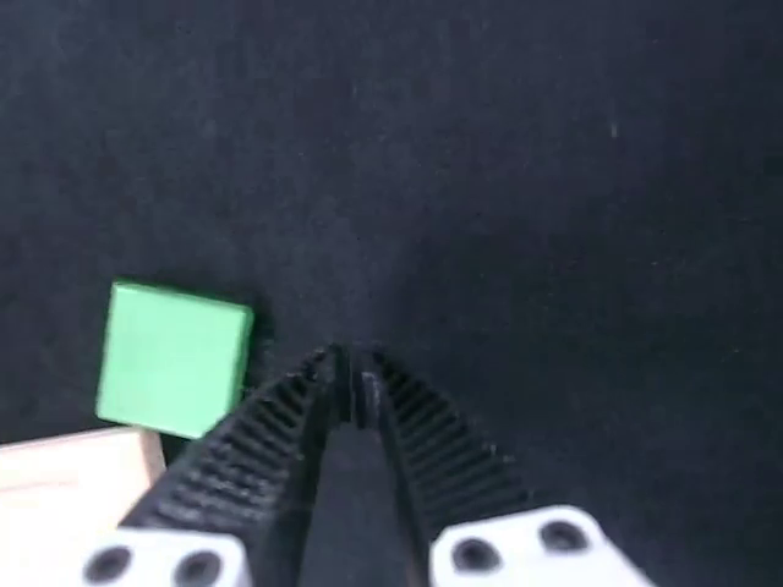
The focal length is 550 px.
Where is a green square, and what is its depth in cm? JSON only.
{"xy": [175, 349], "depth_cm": 14.3}
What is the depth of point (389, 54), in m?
0.140
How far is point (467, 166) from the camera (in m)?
0.140
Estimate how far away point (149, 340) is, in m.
0.143
